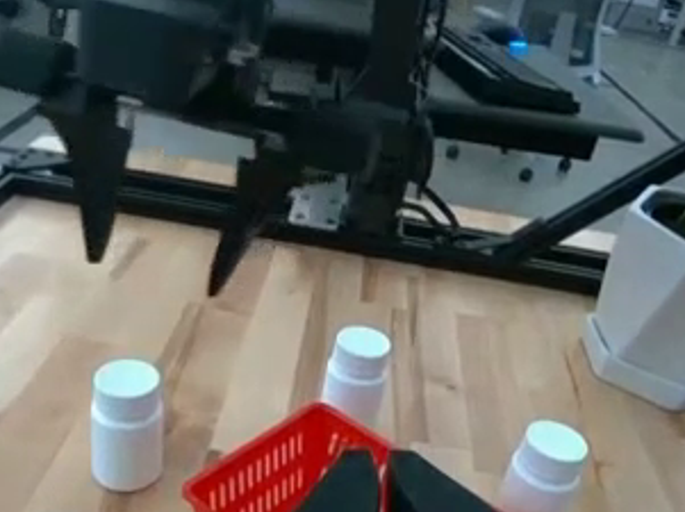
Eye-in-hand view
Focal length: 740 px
Measured across, the bottle located at x=124, y=381 comes to 3.9 cm.
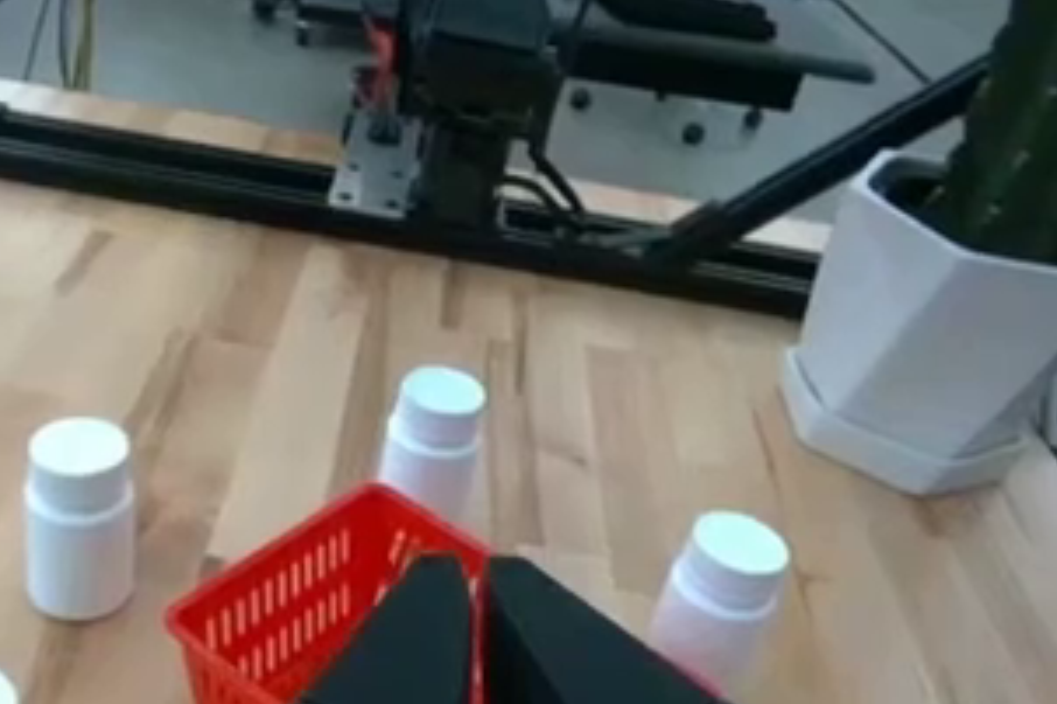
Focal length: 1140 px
Measured across, the cap located at x=78, y=446 comes to 3.4 cm.
